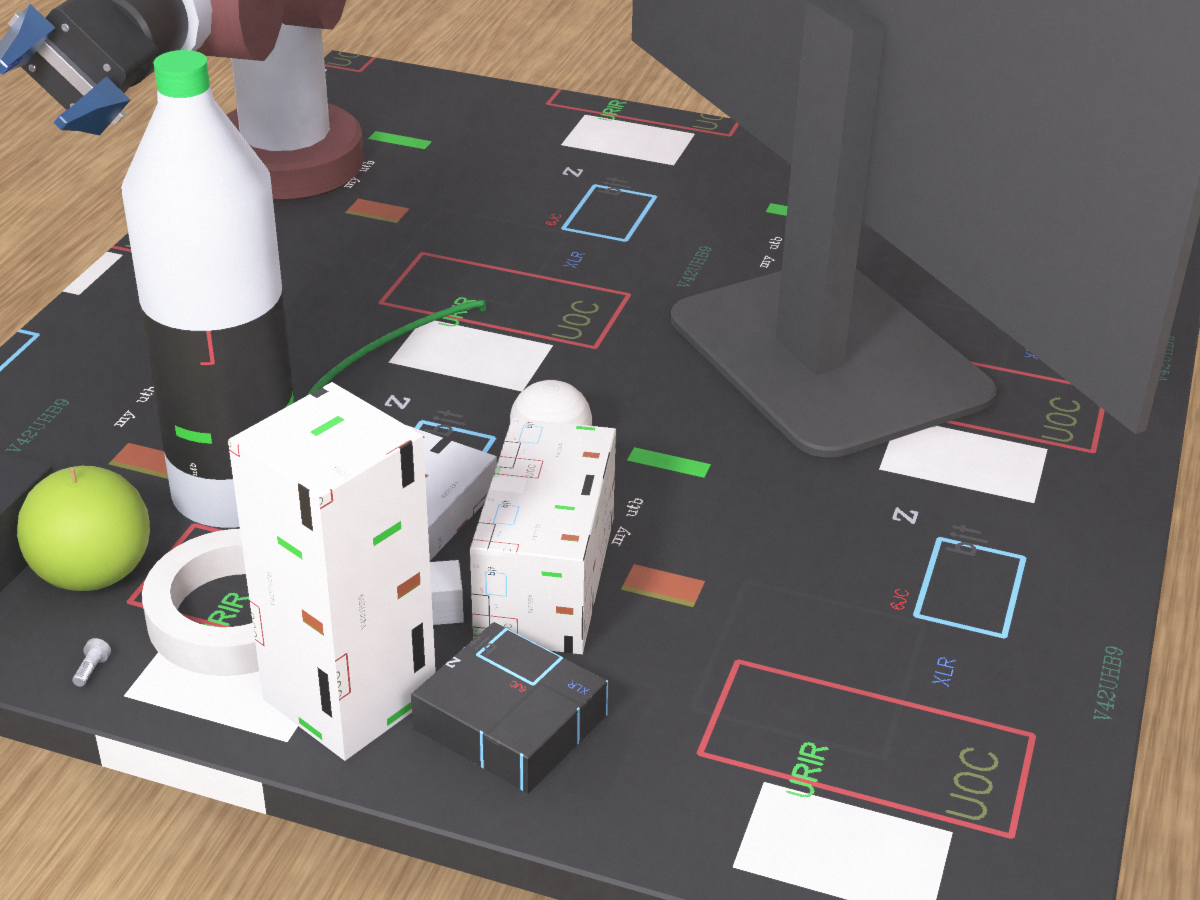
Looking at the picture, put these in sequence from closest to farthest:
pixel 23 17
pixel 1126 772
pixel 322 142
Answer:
pixel 1126 772, pixel 23 17, pixel 322 142

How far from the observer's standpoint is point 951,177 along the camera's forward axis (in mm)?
1147

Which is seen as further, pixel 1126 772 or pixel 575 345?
pixel 575 345

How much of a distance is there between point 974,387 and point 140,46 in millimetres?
627

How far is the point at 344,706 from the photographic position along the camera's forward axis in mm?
993

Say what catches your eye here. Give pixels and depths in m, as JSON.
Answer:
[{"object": "bolt", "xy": [93, 657], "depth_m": 1.064}, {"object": "cube", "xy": [446, 592], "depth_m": 1.093}]

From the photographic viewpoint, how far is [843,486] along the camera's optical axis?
122.6cm

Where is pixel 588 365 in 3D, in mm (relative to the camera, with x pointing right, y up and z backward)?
(-9, 63, -1338)

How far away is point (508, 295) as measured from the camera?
1.414m

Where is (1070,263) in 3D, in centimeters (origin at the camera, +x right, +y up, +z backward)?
(28.0, 11.1, -106.6)

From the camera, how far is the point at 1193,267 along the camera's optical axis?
146.7 cm

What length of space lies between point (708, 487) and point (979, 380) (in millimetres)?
237

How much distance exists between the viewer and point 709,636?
3.622ft

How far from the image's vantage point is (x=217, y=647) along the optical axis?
1.055 meters

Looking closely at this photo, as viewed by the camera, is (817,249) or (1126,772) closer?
(1126,772)

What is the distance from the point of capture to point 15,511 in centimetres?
111.8

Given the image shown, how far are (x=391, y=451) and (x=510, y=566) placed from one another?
0.151 meters

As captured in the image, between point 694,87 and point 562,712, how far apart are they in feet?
1.971
